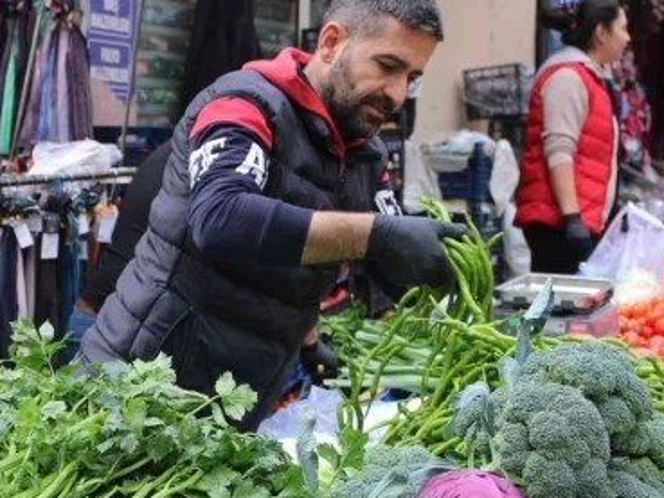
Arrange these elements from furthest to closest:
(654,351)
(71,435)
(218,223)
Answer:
(654,351)
(218,223)
(71,435)

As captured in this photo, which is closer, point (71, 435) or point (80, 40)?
point (71, 435)

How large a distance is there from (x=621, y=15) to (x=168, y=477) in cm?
549

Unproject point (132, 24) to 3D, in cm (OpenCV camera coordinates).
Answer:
(-113, -127, 721)

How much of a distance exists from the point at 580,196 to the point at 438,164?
3026mm

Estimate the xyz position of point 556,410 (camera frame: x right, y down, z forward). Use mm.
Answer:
(413, 298, 2340)

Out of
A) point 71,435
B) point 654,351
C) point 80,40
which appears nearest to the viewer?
point 71,435

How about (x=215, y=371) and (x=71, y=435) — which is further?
(x=215, y=371)

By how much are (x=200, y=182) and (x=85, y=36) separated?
3.79 m

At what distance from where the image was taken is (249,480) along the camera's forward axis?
2359 mm

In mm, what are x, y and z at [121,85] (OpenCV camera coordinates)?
(-1187, -921, 7192)

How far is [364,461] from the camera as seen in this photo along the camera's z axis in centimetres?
255

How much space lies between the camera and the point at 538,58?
9376 millimetres

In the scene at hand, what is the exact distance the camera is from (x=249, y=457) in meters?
2.41

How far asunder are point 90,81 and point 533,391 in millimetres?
4804

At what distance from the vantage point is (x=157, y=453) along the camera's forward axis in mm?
2320

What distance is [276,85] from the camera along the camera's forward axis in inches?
133

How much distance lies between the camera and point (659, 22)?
51.1 feet

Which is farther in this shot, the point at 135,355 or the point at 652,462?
the point at 135,355

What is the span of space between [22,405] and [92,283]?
2.40m

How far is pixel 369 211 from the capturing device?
373 cm

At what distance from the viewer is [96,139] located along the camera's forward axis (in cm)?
714

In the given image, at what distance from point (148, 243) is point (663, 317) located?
2.98m
